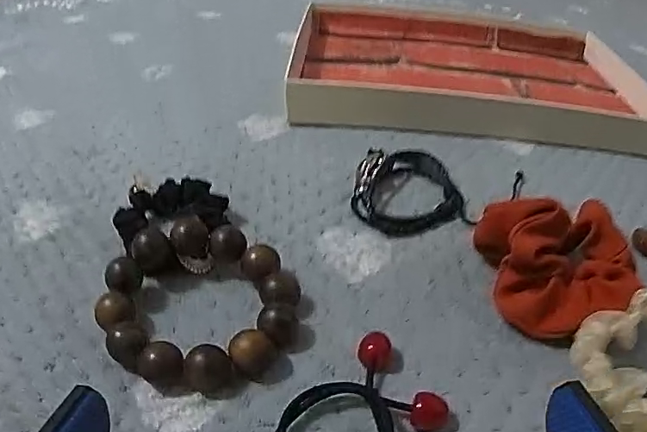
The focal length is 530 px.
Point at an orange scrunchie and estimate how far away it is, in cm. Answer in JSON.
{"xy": [566, 269], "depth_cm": 23.7}
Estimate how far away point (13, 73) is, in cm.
48.4
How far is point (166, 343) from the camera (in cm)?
21.2
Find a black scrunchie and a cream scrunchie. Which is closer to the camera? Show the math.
Black scrunchie: pixel (174, 199), depth ~ 29.6 cm
Cream scrunchie: pixel (619, 390), depth ~ 17.8 cm
Comparison: 17.8 < 29.6
Closer: cream scrunchie
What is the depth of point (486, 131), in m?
0.385
